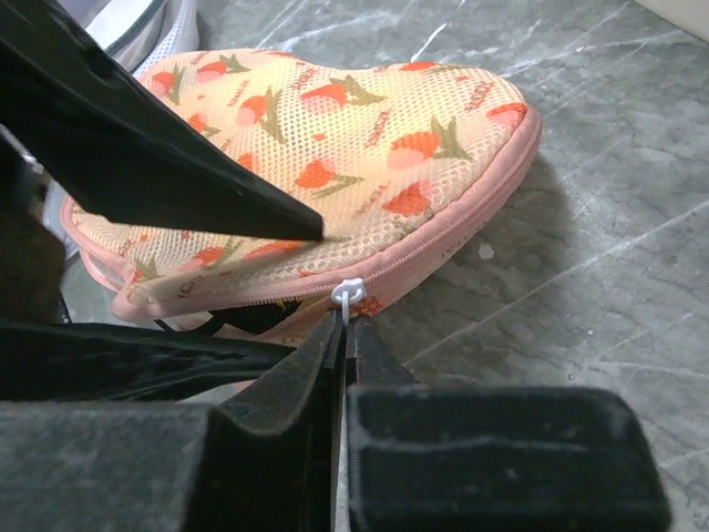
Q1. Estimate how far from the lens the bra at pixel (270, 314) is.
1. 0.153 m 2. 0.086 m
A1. 1

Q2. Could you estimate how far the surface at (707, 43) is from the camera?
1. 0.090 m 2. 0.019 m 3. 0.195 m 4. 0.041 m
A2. 3

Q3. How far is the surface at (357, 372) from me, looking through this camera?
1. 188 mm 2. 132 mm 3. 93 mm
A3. 3

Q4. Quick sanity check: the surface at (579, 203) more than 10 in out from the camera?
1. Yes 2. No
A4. 2

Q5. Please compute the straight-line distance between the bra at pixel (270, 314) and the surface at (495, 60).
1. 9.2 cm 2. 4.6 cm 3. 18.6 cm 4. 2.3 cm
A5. 3

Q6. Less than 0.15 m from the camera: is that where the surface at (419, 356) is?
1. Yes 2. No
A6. 2

